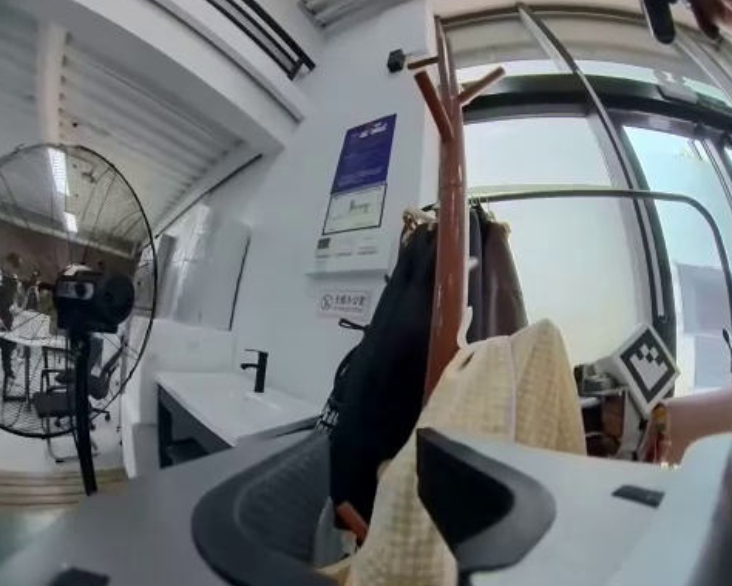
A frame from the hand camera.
1. Is the spot at pixel (216, 285) nearer to the camera than the spot at pixel (482, 294), or the other way round?
The spot at pixel (482, 294).
2. Taking the spot at pixel (465, 296) as the reference, how far behind it is the spot at pixel (176, 293) in depth? A rough figure will do.
87 cm.
3. What's the depth to the spot at pixel (320, 249)? A rough figure will do.
103 cm.
4. Give me the range from the camera to the spot at pixel (323, 356). A rough figure will do.
92 cm.
5. I need the actual distance from the spot at pixel (323, 356) to the spot at pixel (320, 249), not the on-screen one. A rough figure will do.
47 cm.
6. What distance is the spot at pixel (243, 381) from the camera at? A rough figure will do.
103 cm.
